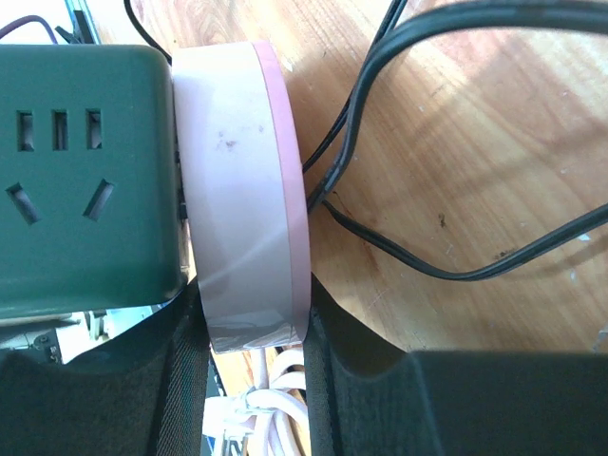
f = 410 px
Okay, the spot at pixel (349, 98) versus the spot at pixel (182, 229): which one's closer to the camera?
1. the spot at pixel (182, 229) 2. the spot at pixel (349, 98)
Answer: 1.
Find the depth of the spot at pixel (526, 218).
1. 5.0 cm 2. 2.6 cm 3. 9.6 cm
Answer: 3.
If I'm looking through this camera, how far away is the spot at pixel (421, 179)?
1. 4.6 cm 2. 11.7 cm 3. 2.9 cm 4. 7.4 cm
Answer: 2.
The spot at pixel (500, 249) — depth?
1. 44.5 cm 2. 10.2 cm 3. 4.9 cm 4. 21.3 cm
Answer: 2.
Tell me the distance from the camera to the spot at pixel (218, 236).
1. 9.1 cm 2. 2.6 cm 3. 4.9 cm
Answer: 1.
What's the depth of the spot at pixel (194, 54) in this frame?
1. 33.5 cm 2. 10.2 cm 3. 60.9 cm 4. 18.5 cm
Answer: 2.
Can you estimate how far the spot at pixel (500, 249) is from the spot at pixel (526, 218)? (Unit: cm)
Answer: 1.0 cm
Distance, the spot at pixel (421, 179) to the spot at pixel (182, 229)?
1. 3.2 cm 2. 6.7 cm 3. 1.5 cm
Answer: 2.
